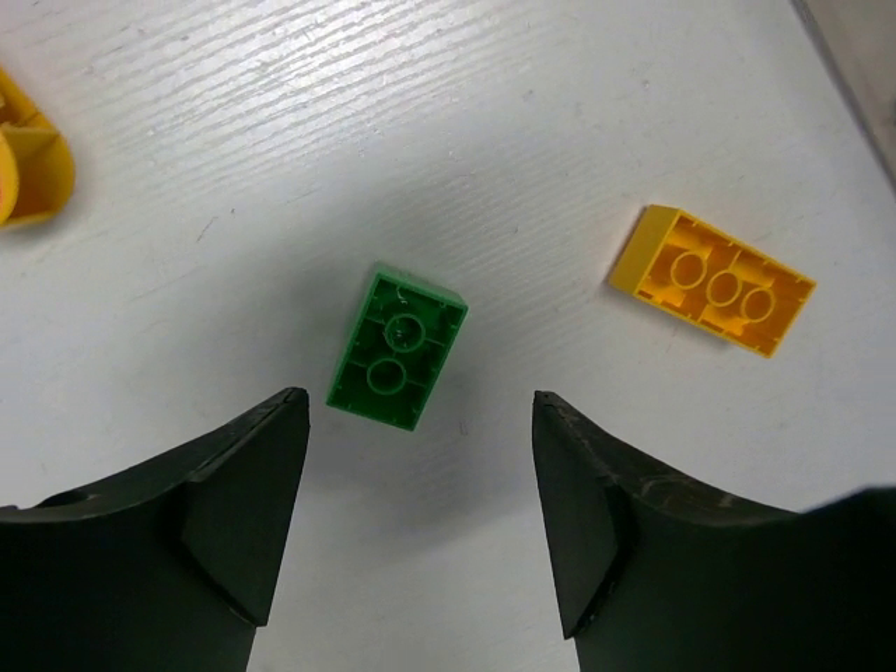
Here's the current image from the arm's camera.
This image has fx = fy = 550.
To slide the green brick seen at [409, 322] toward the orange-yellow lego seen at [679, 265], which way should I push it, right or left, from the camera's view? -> right
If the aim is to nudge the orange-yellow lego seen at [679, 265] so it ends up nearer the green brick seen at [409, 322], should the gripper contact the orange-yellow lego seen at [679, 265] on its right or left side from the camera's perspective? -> right
